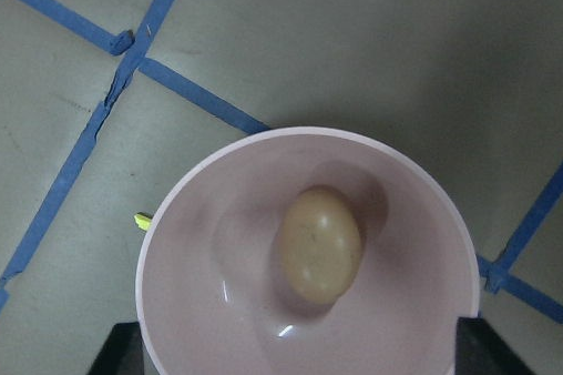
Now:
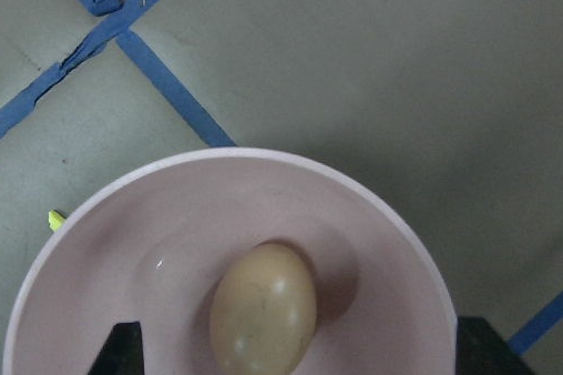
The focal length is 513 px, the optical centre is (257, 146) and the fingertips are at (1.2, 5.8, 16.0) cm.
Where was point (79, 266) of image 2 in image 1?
[170, 251]
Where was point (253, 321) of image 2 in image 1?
[310, 253]
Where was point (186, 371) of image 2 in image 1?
[275, 302]
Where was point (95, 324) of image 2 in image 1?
[196, 288]
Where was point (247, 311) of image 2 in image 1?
[304, 247]
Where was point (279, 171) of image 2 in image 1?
[299, 138]
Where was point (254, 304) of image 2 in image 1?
[307, 241]
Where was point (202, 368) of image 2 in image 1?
[286, 297]
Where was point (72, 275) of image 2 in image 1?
[168, 258]
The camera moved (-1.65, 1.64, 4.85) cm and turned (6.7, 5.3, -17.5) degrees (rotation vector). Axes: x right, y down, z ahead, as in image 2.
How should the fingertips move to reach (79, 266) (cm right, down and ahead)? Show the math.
In image 1: (170, 251)
Lens distortion: small
With the camera's turn undone = (170, 251) rotated by (-6.7, -5.3, 17.5) degrees = (79, 277)
Shift in y = 277 - 266 = 11 px
Pixels from centre = 277 - 146 = 131 px
Depth = (focal length × move down - pixels from centre × move ahead) / shift = (513 × 1.64 - 131 × 4.85) / 11 = (841.32 - 635.35) / 11 = 205.97 / 11 = 18.7 cm
Right of the camera = (x - centre x) × depth / focal length = (79 - 257) × 18.7 / 513 = -6.5 cm
Down from the camera = (y - centre y) × depth / focal length = (266 - 146) × 18.7 / 513 = 4.4 cm
Offset = (right, down, depth) - fingertips = (-6.5, 4.4, 18.7) - (1.2, 5.8, 16.0) = (-7.7, -1.4, 2.7) cm
Between the fingers? no
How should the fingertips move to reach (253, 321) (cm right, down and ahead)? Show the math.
In image 1: (310, 253)
Lens distortion: small
With the camera's turn undone = (310, 253) rotated by (-6.7, -5.3, 17.5) degrees = (219, 320)
Shift in x = 219 - 253 = -34 px
Pixels from centre = 219 - 257 = -38 px
Depth = (focal length × move right - pixels from centre × move ahead) / shift = (513 × (-1.65) - (-38) × 4.85) / (-34) = (-846.45 - (-184.3)) / (-34) = -662.15 / (-34) = 19.5 cm
Right of the camera = (x - centre x) × depth / focal length = (253 - 257) × 19.5 / 513 = -0.2 cm
Down from the camera = (y - centre y) × depth / focal length = (321 - 146) × 19.5 / 513 = 6.7 cm
Offset = (right, down, depth) - fingertips = (-0.2, 6.7, 19.5) - (1.2, 5.8, 16.0) = (-1.4, 0.9, 3.5) cm
Between the fingers? no
